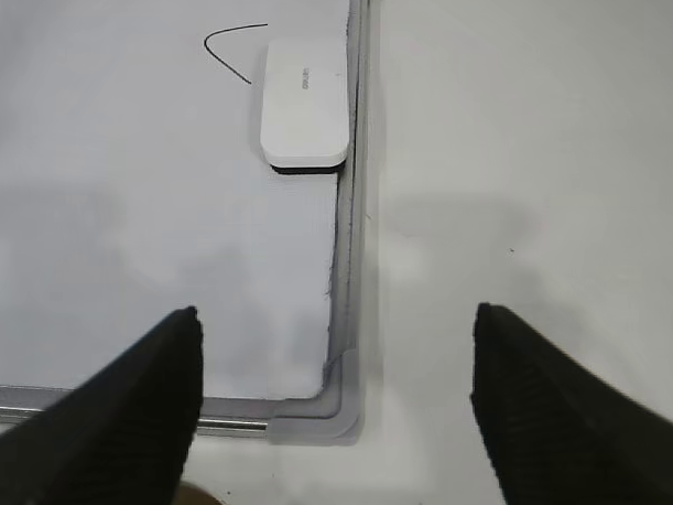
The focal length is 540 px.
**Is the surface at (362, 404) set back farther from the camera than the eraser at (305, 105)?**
nope

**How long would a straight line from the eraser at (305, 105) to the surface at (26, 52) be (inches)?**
9.8 in

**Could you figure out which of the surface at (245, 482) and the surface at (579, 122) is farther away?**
the surface at (579, 122)

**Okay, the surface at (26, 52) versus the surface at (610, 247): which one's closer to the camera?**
the surface at (610, 247)

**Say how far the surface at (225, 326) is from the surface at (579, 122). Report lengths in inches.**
12.1 in

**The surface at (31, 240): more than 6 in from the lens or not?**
yep

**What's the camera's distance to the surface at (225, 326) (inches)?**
12.5 in

